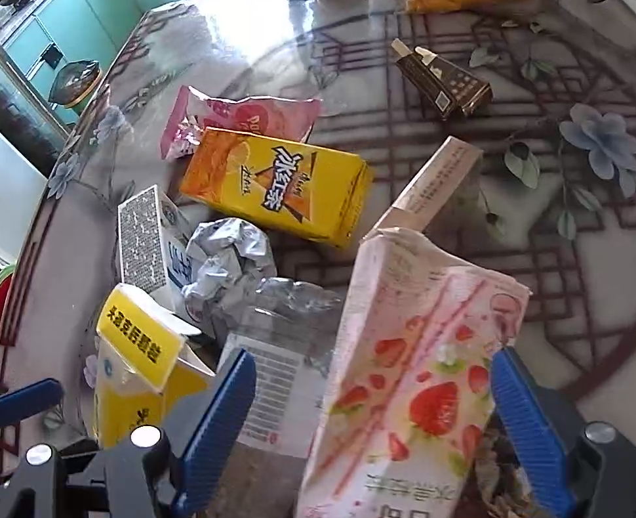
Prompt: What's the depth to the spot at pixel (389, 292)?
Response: 0.168 m.

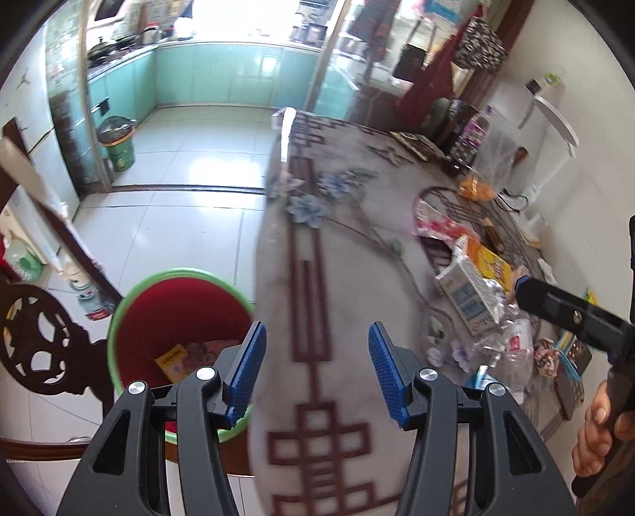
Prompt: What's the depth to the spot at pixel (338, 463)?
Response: 0.183 m.

